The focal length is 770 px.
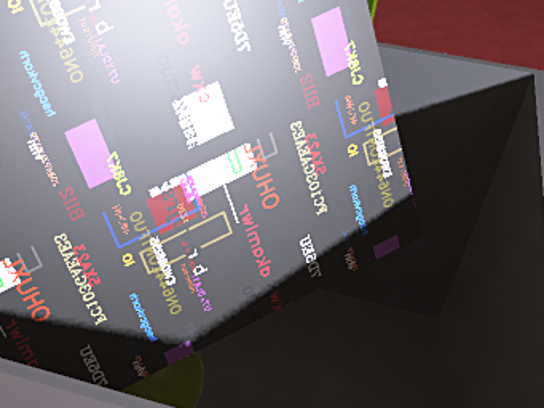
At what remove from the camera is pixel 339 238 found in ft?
1.122

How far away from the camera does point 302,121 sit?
0.318 metres

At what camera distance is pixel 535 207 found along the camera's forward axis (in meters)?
0.317

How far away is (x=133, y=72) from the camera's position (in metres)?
0.283

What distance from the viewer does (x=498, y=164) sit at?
425 millimetres

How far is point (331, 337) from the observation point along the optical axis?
18.38 inches

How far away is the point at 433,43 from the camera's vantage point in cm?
232.3

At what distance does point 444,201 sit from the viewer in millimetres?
445
